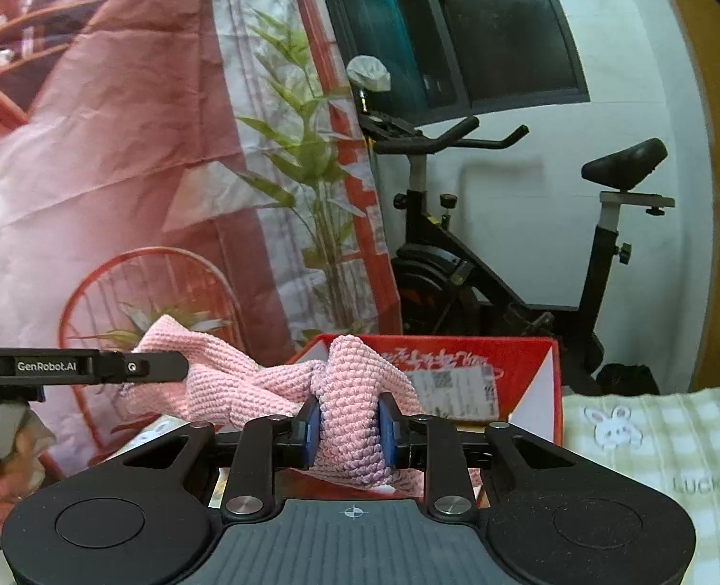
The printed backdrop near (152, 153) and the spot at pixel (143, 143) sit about 31 mm from each other.
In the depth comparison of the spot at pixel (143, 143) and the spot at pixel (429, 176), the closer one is the spot at pixel (143, 143).
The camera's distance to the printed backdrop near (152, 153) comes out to 587 mm.
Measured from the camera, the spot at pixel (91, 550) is 32 mm away.
